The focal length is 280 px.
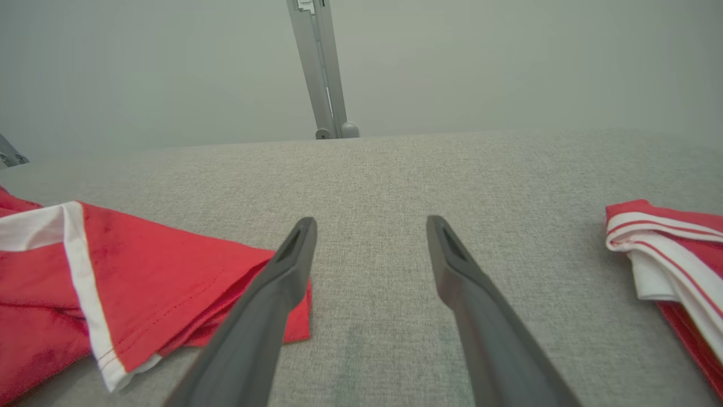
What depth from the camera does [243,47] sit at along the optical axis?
514 mm

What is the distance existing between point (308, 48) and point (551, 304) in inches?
20.88

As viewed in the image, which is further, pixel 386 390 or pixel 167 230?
pixel 167 230

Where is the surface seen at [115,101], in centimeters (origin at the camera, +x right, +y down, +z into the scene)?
(-54.9, -22.5, 60.8)

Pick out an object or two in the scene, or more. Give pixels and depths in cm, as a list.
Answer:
- cloth (666, 249): 13.3 cm

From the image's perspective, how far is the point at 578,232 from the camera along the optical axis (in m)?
0.180

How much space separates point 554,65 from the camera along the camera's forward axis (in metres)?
0.484

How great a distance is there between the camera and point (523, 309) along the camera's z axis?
14.6cm

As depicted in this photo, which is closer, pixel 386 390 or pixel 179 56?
pixel 386 390

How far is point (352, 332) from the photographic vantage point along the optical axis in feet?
0.474

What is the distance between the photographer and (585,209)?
19.5 cm

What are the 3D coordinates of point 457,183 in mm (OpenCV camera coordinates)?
(79, -14, 227)

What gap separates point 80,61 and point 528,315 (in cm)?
86.7

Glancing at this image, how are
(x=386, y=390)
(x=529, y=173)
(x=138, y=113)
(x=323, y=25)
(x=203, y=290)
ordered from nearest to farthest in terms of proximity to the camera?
(x=386, y=390) < (x=203, y=290) < (x=529, y=173) < (x=323, y=25) < (x=138, y=113)

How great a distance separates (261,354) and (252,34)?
1.896ft

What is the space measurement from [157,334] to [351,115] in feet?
1.700

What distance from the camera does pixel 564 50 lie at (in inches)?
18.44

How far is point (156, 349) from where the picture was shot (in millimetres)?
131
